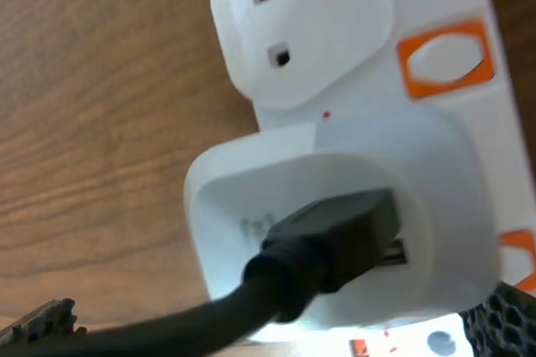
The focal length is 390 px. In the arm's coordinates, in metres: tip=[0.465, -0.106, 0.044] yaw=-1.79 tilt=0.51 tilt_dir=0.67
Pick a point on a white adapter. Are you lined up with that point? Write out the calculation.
White adapter: at (298, 163)
Going straight down, the gripper lands at: (313, 260)
Offset right in the image ≈ 0.013 m, after correcting for the viewing angle (in raw pixels, the point is left of the landing spot)
Offset up in the image ≈ 0.040 m
Image right, in the arm's axes = (cos(yaw), sin(yaw)) = (cos(-1.79), sin(-1.79)) = (-0.217, -0.976)
Image up, in the arm's axes = (-sin(yaw), cos(yaw)) = (0.976, -0.217)
Move = offset right × image right + offset up × image up = 0.013 × (-0.217, -0.976) + 0.040 × (0.976, -0.217) = (0.036, -0.021) m
Goal = tip + move = (0.465, -0.106) + (0.036, -0.021) = (0.501, -0.127) m
Length of the move = √(0.036² + (-0.021)²) = 0.042 m
Lined up (within 0.02 m)? 0.042 ≥ 0.02, so no
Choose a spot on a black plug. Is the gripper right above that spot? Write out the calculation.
Black plug: at (329, 241)
Going straight down, the gripper lands at: (313, 260)
Offset right in the image ≈ 0.027 m
Offset up in the image ≈ 0.033 m
Image right, in the arm's axes = (cos(yaw), sin(yaw)) = (cos(-1.79), sin(-1.79)) = (-0.217, -0.976)
Image up, in the arm's axes = (-sin(yaw), cos(yaw)) = (0.976, -0.217)
Move = offset right × image right + offset up × image up = 0.027 × (-0.217, -0.976) + 0.033 × (0.976, -0.217) = (0.026, -0.034) m
Goal = tip + move = (0.465, -0.106) + (0.026, -0.034) = (0.491, -0.140) m
Length of the move = √(0.026² + (-0.034)²) = 0.043 m
Lined up (within 0.02 m)? 0.043 ≥ 0.02, so no
